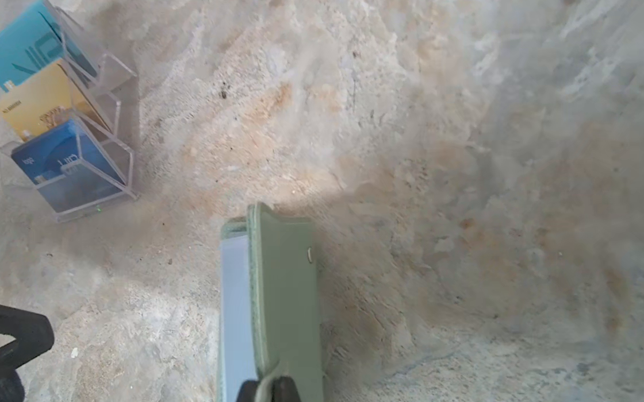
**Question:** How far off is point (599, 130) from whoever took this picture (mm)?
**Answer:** 166 millimetres

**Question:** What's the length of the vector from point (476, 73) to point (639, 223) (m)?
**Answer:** 0.079 metres

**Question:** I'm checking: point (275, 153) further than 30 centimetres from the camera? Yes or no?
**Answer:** No

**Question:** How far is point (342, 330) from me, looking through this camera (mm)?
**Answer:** 196 millimetres

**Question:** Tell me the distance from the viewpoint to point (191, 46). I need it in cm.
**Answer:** 26.2 centimetres

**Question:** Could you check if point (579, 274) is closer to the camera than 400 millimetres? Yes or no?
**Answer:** Yes

